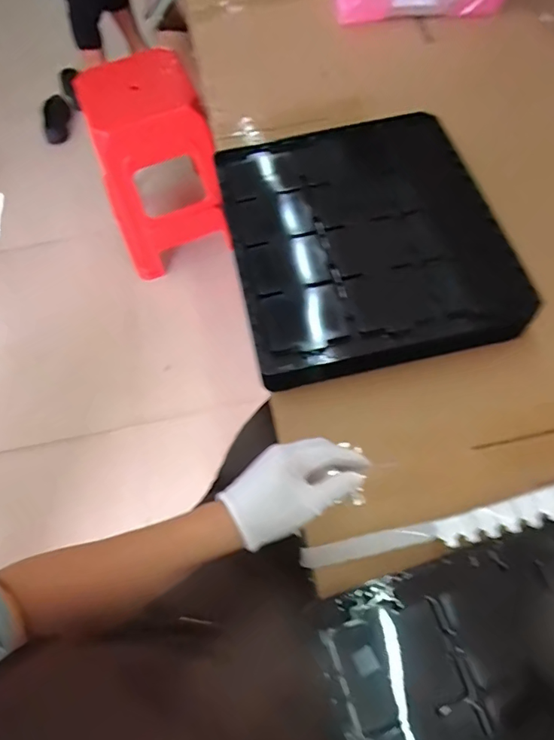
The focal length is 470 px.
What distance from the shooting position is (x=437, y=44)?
33.93 inches

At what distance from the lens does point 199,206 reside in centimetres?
138.2

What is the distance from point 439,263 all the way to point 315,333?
18.8 cm

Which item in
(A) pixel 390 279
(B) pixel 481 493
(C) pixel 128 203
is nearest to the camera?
(B) pixel 481 493

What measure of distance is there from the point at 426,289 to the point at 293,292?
16.3cm

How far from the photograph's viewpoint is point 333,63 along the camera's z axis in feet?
2.989

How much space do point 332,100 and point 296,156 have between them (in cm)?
34.9

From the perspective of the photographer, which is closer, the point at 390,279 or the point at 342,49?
the point at 390,279

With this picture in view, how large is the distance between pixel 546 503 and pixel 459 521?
0.082 metres

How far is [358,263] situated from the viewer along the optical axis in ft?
1.936

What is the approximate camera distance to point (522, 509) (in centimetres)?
45.9

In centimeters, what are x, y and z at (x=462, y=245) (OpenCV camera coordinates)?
(23.7, -15.9, 59.7)

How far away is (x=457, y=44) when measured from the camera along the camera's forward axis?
853mm

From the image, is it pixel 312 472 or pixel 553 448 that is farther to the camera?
pixel 553 448

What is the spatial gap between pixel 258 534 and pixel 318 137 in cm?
57.8

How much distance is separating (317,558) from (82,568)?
231 millimetres

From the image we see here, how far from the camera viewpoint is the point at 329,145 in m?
0.674

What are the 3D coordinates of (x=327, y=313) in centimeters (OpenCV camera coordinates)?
(6.1, -6.8, 56.4)

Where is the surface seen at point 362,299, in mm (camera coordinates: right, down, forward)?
(105, -86, 574)

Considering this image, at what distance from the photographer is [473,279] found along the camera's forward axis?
575 mm

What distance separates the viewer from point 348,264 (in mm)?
589

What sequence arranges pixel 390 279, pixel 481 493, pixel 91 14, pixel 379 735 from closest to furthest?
pixel 379 735, pixel 481 493, pixel 390 279, pixel 91 14
